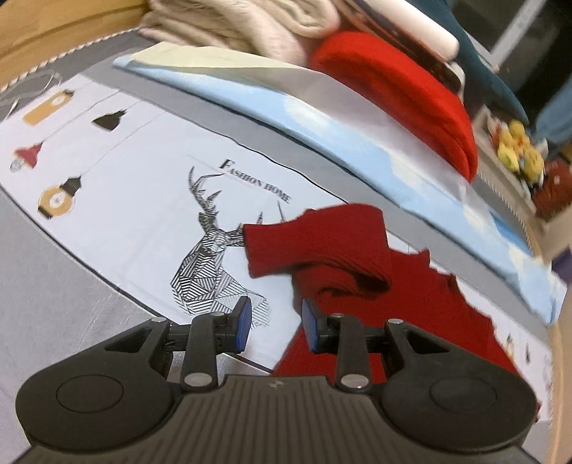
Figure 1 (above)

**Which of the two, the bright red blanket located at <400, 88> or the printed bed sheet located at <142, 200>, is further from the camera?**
bright red blanket

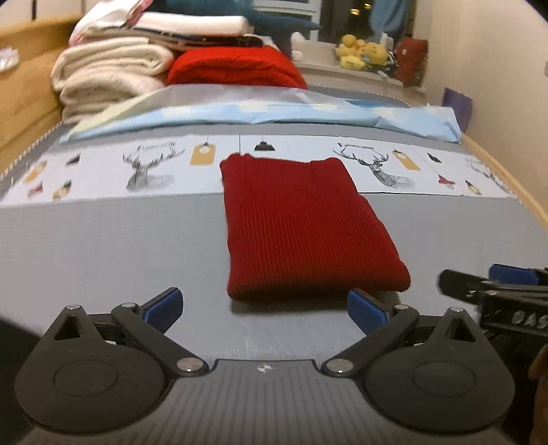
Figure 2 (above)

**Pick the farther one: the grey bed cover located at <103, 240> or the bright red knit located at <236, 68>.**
bright red knit

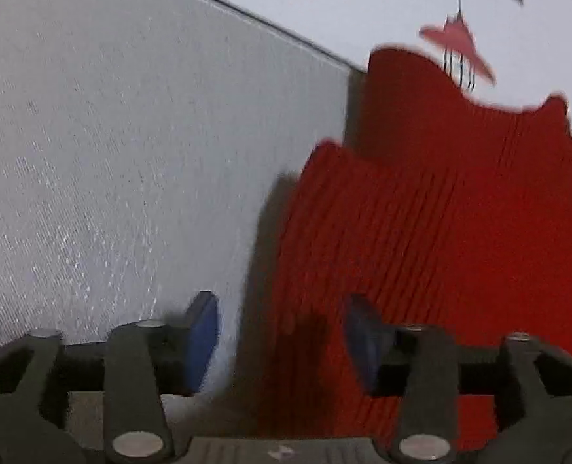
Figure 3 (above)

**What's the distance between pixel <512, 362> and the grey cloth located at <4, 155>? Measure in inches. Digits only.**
7.8

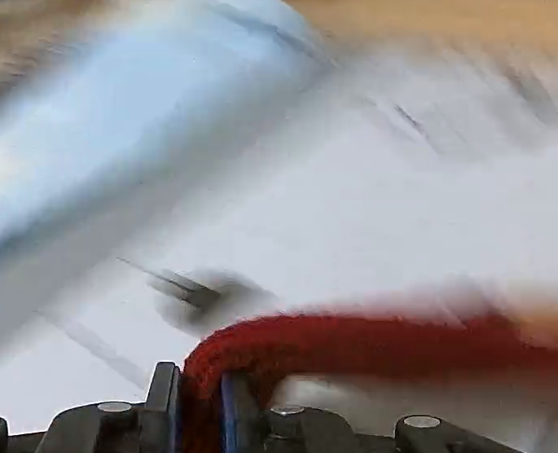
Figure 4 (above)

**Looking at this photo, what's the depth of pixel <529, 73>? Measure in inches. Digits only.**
20.1

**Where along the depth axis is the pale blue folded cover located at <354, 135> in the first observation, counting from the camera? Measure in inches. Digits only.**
21.0

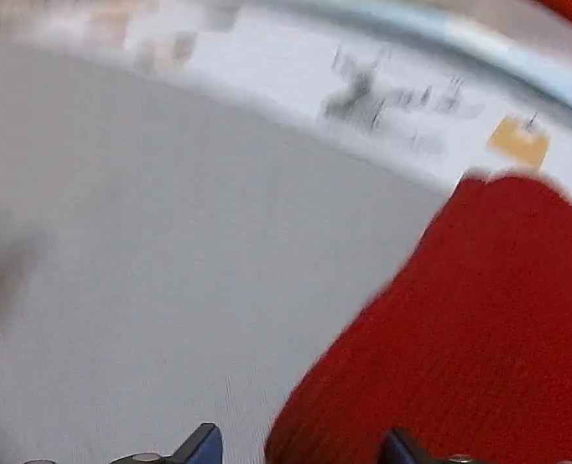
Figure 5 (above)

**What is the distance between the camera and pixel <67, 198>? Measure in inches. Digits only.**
11.8

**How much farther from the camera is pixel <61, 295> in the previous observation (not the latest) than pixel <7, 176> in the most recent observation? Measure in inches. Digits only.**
3.6

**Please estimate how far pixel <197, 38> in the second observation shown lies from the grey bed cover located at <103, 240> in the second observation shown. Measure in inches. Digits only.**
36.1

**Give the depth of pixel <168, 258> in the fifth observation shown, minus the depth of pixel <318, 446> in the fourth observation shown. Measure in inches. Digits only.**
7.0

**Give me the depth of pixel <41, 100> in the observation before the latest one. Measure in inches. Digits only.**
24.7

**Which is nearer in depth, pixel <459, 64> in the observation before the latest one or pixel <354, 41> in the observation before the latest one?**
pixel <459, 64> in the observation before the latest one

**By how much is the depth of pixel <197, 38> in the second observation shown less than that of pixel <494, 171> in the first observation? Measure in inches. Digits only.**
5.8

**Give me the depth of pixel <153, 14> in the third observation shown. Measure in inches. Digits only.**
8.9

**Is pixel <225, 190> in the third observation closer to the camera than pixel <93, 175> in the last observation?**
yes

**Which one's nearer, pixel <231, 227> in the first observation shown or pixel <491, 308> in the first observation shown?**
pixel <231, 227> in the first observation shown

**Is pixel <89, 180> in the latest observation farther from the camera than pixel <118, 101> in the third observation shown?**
yes

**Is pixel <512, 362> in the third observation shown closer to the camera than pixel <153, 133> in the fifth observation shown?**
yes

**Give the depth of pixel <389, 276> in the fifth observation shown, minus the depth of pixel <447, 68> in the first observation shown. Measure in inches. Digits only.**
-8.8

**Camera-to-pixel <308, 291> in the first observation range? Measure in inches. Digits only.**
11.3

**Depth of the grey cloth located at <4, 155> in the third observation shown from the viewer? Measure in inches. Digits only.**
7.1

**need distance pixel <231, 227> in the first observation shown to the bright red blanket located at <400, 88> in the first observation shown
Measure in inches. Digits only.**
19.9

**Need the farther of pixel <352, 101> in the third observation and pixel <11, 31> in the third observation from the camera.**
pixel <352, 101> in the third observation

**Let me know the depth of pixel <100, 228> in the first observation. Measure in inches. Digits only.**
9.8

